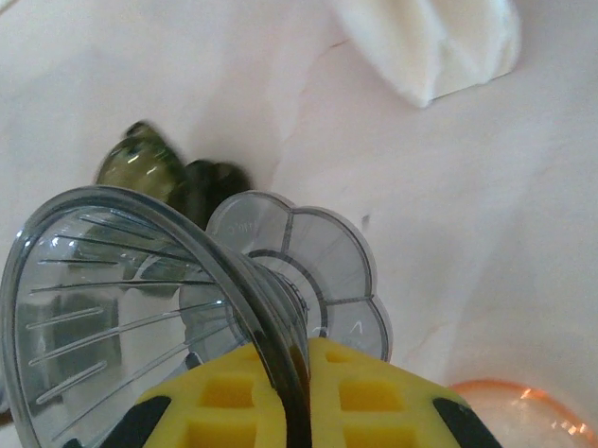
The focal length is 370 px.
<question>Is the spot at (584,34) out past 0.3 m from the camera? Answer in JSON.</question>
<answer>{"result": false}</answer>
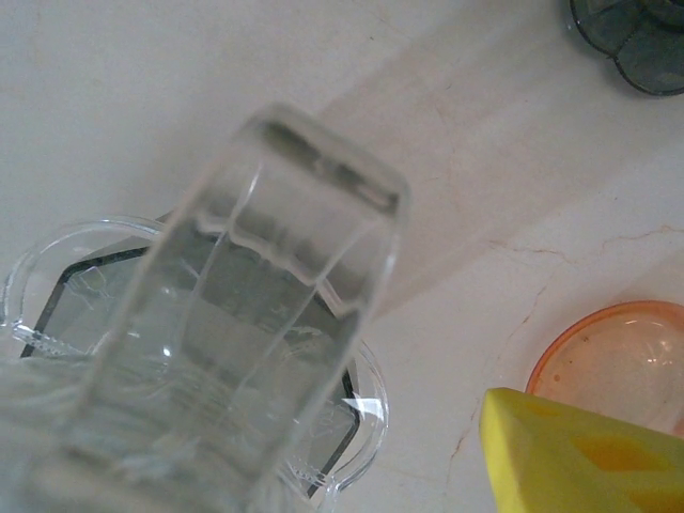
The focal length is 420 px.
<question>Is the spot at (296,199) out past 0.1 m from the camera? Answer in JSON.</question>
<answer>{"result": true}</answer>
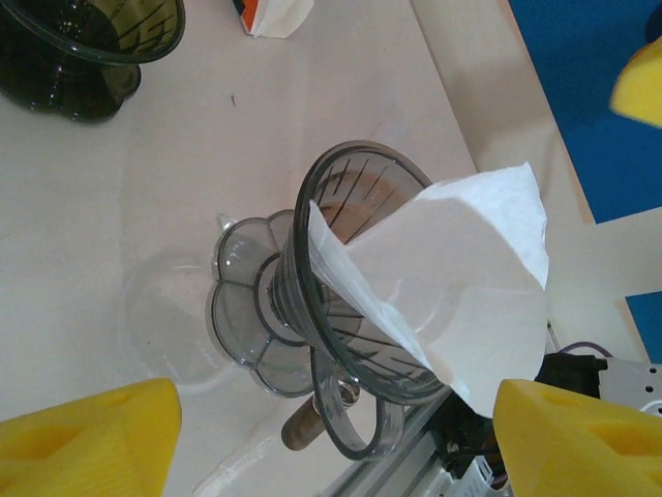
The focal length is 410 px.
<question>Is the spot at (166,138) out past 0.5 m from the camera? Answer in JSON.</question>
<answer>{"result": false}</answer>
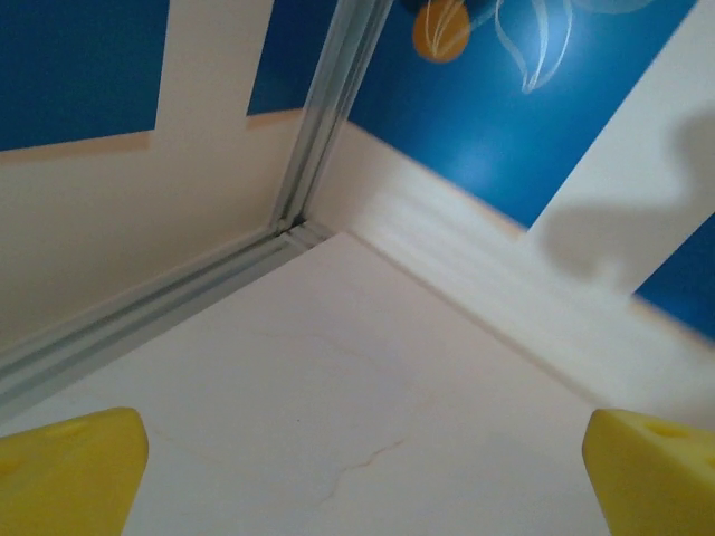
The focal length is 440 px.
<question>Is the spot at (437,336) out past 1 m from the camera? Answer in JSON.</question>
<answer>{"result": false}</answer>
